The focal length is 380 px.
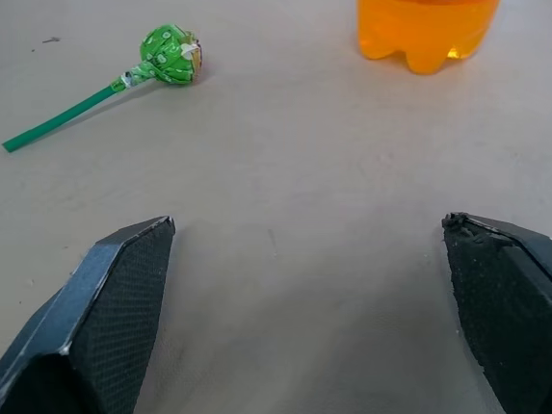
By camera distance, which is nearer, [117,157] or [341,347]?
[341,347]

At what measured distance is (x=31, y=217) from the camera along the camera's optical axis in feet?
0.393

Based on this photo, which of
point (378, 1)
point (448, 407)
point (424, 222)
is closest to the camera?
point (448, 407)

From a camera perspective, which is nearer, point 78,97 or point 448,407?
point 448,407

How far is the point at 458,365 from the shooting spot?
87 millimetres

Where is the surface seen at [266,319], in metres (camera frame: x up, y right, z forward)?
(-0.028, -0.002, 0.096)

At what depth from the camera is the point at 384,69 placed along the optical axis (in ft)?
0.565

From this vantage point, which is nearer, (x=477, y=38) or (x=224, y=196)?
(x=224, y=196)

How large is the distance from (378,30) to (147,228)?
0.459 ft

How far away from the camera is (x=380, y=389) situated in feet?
0.275

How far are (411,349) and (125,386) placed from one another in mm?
62

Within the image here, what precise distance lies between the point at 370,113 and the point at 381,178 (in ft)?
0.126

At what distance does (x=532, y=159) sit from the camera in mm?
129

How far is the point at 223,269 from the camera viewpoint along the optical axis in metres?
0.105

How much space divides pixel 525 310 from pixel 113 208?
0.111m

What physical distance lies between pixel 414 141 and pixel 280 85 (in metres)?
0.064

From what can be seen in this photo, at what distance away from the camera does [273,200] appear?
0.394 feet

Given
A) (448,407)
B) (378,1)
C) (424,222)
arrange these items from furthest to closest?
(378,1) → (424,222) → (448,407)

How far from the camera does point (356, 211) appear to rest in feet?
0.383

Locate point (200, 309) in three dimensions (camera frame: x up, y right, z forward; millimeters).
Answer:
(-26, -19, 97)

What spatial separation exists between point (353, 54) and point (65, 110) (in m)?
0.133

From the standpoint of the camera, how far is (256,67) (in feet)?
0.580

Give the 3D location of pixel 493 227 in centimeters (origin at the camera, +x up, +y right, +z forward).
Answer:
(-0.4, 4.7, 8.2)
